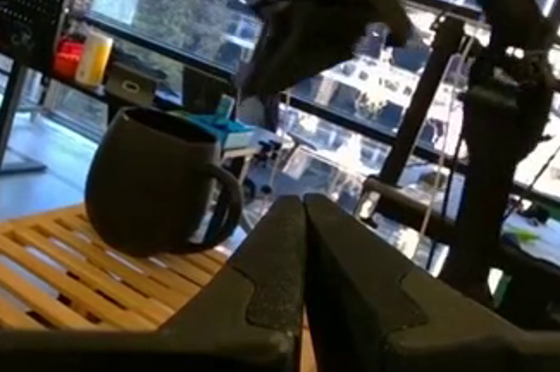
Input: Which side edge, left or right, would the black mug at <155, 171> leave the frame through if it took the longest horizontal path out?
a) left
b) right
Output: b
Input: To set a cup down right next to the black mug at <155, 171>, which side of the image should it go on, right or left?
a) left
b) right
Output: a
